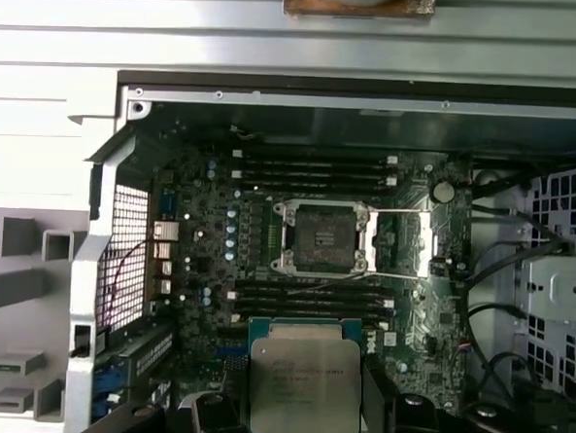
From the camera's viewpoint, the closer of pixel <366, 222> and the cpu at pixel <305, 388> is the cpu at pixel <305, 388>.
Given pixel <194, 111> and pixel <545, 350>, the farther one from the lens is pixel <545, 350>.
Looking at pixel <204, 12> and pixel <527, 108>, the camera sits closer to pixel <527, 108>.
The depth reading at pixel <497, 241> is 387 millimeters.
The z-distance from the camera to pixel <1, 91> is 411 millimeters.
